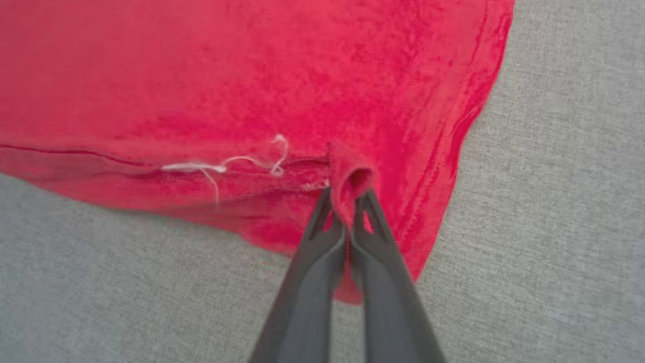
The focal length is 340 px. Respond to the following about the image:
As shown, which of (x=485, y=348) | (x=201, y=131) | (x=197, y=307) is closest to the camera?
(x=485, y=348)

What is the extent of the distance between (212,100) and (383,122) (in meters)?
0.100

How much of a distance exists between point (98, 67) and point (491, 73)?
24.5 cm

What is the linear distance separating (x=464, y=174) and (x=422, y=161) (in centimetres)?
2.2

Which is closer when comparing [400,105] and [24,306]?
[400,105]

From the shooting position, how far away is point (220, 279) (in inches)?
6.67

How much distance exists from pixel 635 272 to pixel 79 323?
26.3 centimetres

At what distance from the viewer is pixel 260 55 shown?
20.1 centimetres

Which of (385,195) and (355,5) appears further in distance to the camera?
(355,5)

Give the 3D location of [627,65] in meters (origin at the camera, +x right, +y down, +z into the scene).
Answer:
(0.161, -0.061, 0.165)

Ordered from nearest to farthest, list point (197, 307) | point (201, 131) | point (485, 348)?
1. point (485, 348)
2. point (197, 307)
3. point (201, 131)

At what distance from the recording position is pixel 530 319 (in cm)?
13.9

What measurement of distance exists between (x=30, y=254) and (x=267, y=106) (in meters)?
0.161

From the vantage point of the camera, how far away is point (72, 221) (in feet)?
0.644

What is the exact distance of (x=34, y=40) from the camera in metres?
0.245

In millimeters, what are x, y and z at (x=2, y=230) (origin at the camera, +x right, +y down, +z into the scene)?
(-194, 30, 207)

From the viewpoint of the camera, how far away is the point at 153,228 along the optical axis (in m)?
0.183

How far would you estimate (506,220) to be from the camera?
151 mm

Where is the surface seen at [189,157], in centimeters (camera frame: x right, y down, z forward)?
(-7.1, -1.3, 18.3)

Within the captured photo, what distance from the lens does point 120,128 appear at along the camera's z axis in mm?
202

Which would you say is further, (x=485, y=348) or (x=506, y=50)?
(x=506, y=50)

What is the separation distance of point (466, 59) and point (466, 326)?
128 millimetres

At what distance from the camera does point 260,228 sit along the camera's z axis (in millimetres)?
169
